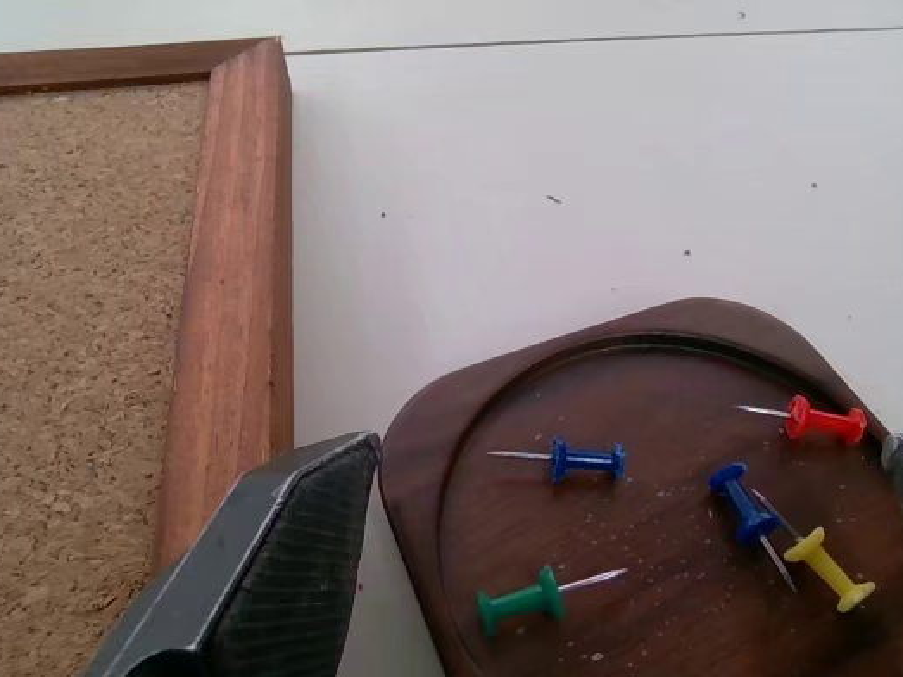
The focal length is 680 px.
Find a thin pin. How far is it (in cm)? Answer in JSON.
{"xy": [603, 577], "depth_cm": 11.6}
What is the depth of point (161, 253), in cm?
14.6
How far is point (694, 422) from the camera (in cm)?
13.8
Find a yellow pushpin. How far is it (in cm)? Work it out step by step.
Pixel: (810, 551)
Opposite edges: (753, 493), (861, 601)
Apparent size = √((861 − 753)² + (601 − 493)²) = 153 px
Actual size ≈ 2.6 cm
Depth = focal length × actual size / apparent size = 680 × 2.6 / 153 = 11.6 cm
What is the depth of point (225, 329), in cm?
13.1
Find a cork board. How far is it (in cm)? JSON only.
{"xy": [85, 173], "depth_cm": 16.1}
